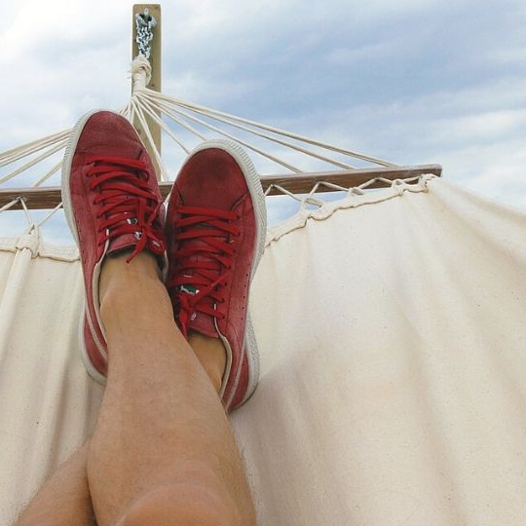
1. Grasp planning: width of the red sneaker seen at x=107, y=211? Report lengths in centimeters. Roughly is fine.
10
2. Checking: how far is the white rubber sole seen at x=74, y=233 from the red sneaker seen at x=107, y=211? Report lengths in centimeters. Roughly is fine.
6
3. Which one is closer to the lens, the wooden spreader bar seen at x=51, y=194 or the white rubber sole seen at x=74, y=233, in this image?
white rubber sole
